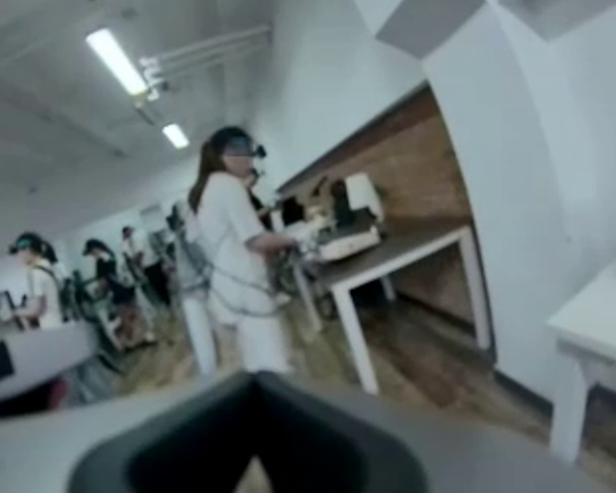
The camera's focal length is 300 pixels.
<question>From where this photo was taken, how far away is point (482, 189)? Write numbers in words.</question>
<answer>one hundred five centimetres</answer>
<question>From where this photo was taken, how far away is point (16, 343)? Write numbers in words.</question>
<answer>ten centimetres</answer>
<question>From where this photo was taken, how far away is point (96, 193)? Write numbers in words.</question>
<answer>four hundred sixty-four centimetres</answer>
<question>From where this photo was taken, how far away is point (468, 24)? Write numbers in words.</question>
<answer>seventy-seven centimetres</answer>
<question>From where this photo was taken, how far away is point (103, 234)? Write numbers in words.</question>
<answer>four hundred fifty-seven centimetres</answer>
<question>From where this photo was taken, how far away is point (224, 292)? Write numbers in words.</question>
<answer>one hundred twenty-five centimetres</answer>
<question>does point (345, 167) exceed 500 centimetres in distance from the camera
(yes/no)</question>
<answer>no</answer>
